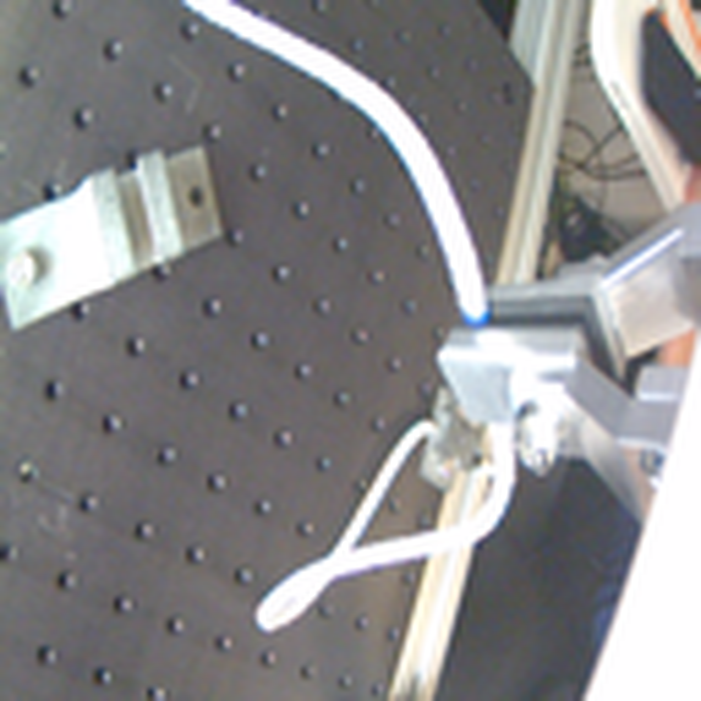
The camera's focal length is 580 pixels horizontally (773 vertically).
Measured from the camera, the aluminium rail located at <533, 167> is 392 mm away.
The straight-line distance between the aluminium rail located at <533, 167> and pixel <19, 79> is 332 mm.
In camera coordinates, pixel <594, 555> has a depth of 461 mm.
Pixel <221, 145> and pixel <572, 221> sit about 929 mm from each other.
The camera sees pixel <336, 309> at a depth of 274 mm.
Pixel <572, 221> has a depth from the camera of 1021 mm.
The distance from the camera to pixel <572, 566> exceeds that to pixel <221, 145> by 207 mm.
